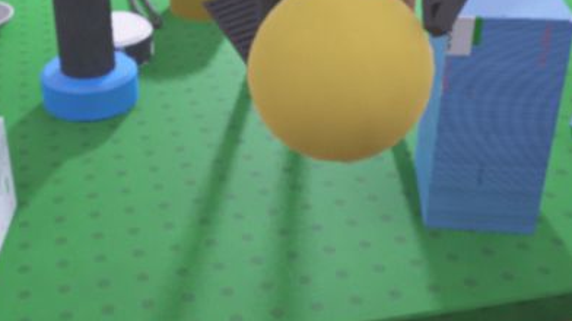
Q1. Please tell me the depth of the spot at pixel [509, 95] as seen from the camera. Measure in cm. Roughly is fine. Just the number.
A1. 53

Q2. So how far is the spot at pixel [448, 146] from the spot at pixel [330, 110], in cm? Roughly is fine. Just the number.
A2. 26

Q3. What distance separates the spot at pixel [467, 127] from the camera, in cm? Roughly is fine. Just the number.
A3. 55

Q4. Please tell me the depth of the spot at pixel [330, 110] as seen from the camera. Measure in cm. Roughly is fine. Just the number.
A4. 32

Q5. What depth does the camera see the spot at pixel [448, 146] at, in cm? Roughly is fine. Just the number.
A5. 55

